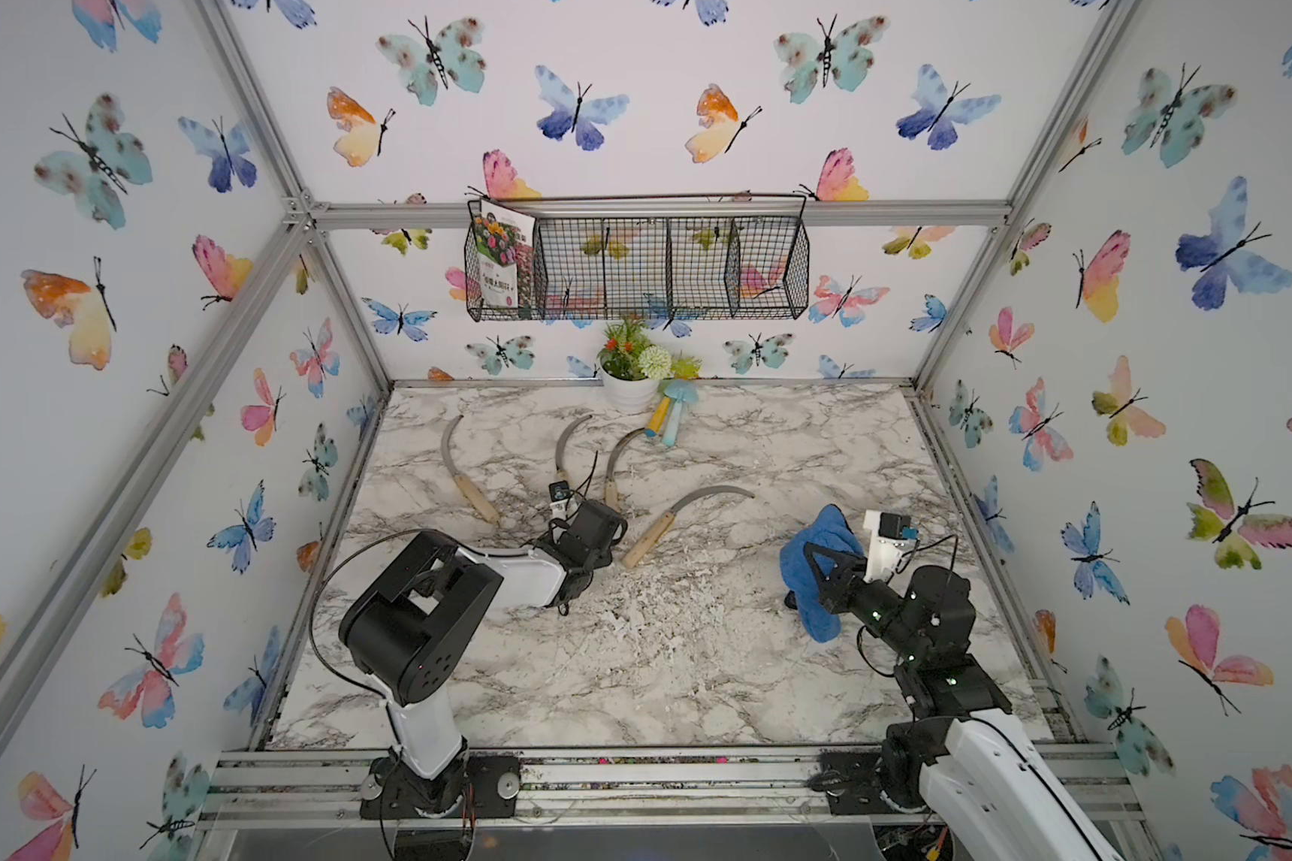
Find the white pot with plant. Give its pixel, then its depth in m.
(634, 369), 1.071 m
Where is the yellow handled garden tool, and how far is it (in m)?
(659, 415), 1.152 m
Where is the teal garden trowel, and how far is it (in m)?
(681, 390), 1.191 m
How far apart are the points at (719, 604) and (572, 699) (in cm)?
27.2
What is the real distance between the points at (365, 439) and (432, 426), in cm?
16.2
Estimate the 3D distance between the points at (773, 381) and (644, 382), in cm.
34.0
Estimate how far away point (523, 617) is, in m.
0.906
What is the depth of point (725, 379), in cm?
127.1
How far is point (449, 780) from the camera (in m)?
0.650
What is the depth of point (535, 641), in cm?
87.9
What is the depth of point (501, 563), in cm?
58.6
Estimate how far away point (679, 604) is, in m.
0.918
